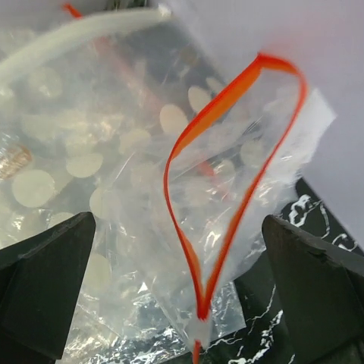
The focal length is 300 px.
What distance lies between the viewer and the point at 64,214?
0.717 ft

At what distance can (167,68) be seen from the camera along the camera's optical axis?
0.262 m

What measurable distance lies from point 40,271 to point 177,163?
18.9 centimetres

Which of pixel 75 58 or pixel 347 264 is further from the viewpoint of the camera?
pixel 75 58

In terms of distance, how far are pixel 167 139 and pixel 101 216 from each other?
8.8cm

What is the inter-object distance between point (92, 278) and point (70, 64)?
0.546ft

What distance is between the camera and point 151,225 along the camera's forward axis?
25.7 centimetres

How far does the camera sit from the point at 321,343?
8.2 cm

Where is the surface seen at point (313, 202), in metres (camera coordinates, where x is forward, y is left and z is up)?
(0.347, -0.154, -0.025)

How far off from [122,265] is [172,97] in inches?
5.97

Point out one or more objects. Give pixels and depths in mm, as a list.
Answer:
- zip-top bag [257, 162]: 317 mm

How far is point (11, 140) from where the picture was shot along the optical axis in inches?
7.49

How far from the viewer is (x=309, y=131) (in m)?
0.289

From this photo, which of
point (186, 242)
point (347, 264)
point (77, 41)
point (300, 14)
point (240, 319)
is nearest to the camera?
point (347, 264)

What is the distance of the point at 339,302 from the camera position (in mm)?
73

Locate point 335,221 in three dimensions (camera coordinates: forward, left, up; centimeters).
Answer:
(35.4, -18.5, -4.8)

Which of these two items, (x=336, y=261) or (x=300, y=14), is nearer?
(x=336, y=261)

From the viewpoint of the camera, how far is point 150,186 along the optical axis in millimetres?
256
